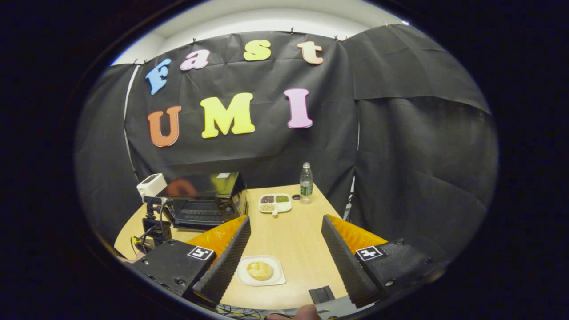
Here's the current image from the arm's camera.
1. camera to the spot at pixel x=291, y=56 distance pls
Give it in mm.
764 mm
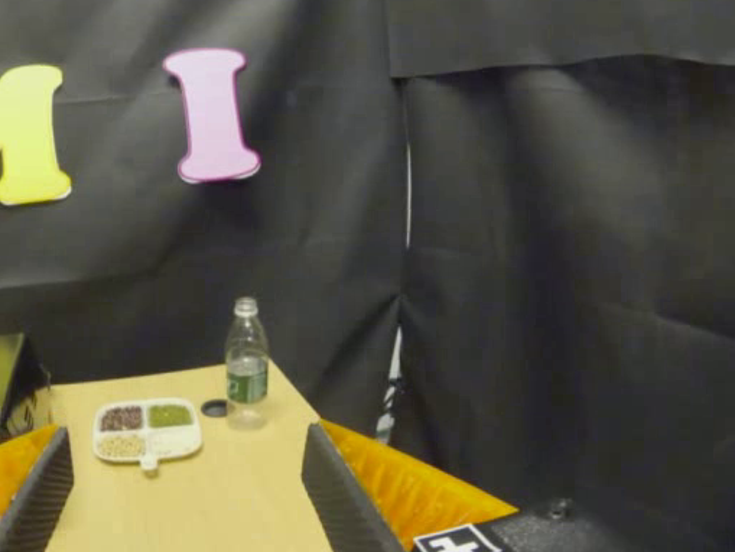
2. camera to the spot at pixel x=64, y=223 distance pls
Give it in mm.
709 mm
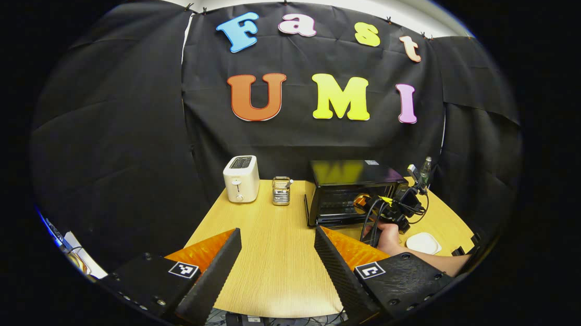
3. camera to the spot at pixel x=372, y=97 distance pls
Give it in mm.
815 mm
